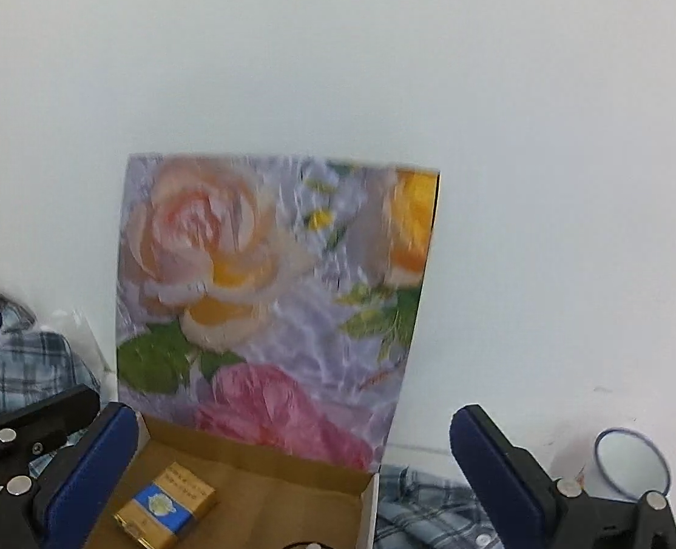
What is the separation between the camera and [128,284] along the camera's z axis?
0.34 metres

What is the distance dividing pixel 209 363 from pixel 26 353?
252mm

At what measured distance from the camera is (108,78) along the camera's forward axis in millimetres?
319

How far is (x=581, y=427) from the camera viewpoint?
13.56 inches

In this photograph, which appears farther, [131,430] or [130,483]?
[130,483]

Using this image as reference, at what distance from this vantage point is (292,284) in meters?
0.30

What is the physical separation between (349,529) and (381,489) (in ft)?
0.19

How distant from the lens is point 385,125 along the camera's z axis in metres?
0.29

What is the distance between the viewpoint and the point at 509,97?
26.8 cm

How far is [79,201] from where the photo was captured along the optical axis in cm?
36.5

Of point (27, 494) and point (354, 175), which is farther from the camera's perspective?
point (354, 175)

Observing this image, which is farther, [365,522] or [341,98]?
[341,98]

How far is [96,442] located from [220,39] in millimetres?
348

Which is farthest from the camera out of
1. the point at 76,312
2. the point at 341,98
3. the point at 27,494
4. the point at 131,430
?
the point at 76,312

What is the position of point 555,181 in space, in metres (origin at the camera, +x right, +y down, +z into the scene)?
(0.197, -0.085, 0.291)

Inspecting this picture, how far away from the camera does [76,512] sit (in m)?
0.05

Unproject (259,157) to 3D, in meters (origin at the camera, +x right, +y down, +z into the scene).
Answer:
(-0.064, -0.099, 0.302)

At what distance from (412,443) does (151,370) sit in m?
0.29

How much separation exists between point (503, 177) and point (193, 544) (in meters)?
0.41

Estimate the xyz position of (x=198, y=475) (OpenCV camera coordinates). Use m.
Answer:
(-0.128, 0.190, 0.302)

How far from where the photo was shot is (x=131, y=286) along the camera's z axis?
33.8 centimetres

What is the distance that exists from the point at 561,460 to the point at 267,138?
0.48m

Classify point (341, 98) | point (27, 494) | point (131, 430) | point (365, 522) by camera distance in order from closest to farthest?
point (27, 494) < point (131, 430) < point (365, 522) < point (341, 98)
